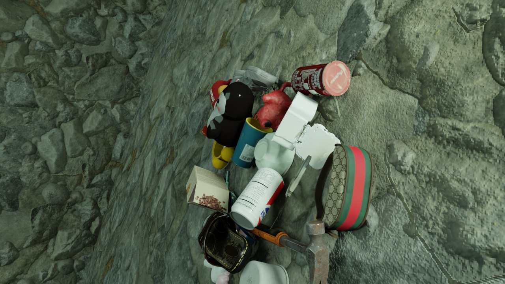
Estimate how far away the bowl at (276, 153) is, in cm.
87.3
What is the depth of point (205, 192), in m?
0.985
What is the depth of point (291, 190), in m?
0.727
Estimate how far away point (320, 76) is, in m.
0.750
